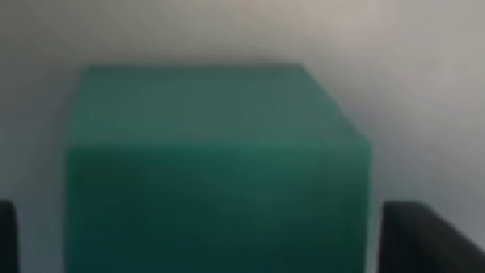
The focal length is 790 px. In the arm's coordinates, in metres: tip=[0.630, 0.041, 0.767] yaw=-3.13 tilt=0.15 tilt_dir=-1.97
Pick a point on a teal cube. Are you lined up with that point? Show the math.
Teal cube: pixel (215, 201)
Where the gripper would land: (202, 229)
Offset right in the picture ≈ 0.000 m
Offset up in the picture ≈ 0.011 m
Picture right, in the arm's axes = (cos(yaw), sin(yaw)) = (cos(-3.13), sin(-3.13)) = (-1.000, -0.012)
Picture up, in the arm's axes = (-sin(yaw), cos(yaw)) = (0.012, -1.000)
Move = offset right × picture right + offset up × picture up = 0.000 × (-1.000, -0.012) + 0.011 × (0.012, -1.000) = (0.000, -0.011) m
Goal = tip + move = (0.630, 0.041) + (0.000, -0.011) = (0.630, 0.030) m
Length of the move = √(0.000² + (-0.011)²) = 0.011 m
Lined up (within 0.02 m)? 0.011 < 0.02, so yes
